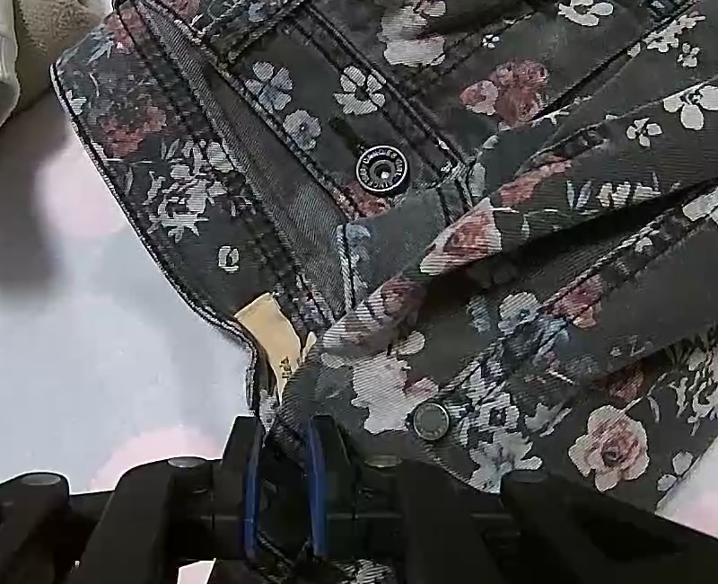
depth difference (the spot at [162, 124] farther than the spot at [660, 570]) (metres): 0.124
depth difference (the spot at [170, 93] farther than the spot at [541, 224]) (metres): 0.028
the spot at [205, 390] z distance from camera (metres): 0.220
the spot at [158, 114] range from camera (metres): 0.193
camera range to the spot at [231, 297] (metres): 0.201
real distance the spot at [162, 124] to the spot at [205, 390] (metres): 0.088
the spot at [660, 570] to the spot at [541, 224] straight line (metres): 0.108
